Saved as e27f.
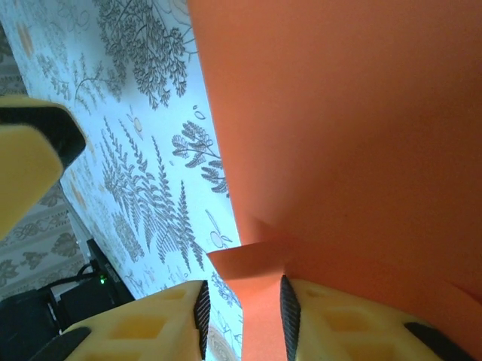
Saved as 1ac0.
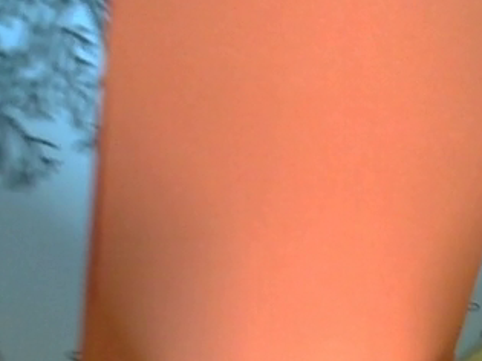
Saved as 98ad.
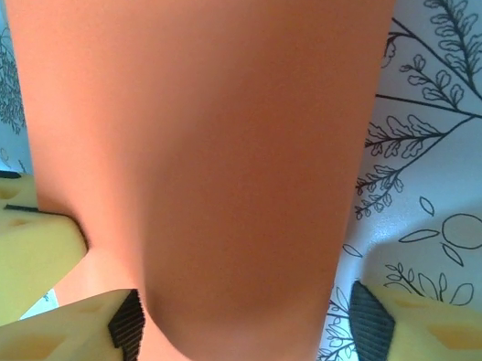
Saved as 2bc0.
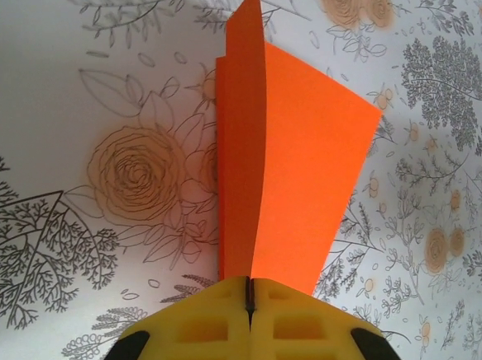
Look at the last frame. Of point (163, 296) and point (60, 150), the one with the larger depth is point (163, 296).
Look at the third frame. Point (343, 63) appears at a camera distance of three inches.
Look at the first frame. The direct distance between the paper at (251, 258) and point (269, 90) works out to two inches.
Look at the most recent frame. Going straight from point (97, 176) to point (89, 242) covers one inch.
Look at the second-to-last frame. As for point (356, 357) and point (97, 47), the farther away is point (356, 357).
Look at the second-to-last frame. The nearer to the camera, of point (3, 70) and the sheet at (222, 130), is the sheet at (222, 130).
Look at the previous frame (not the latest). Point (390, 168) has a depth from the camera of three inches.
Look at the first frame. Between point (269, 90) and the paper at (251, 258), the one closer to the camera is point (269, 90).
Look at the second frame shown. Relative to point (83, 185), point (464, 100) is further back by two inches.
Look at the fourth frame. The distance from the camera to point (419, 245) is ten inches.
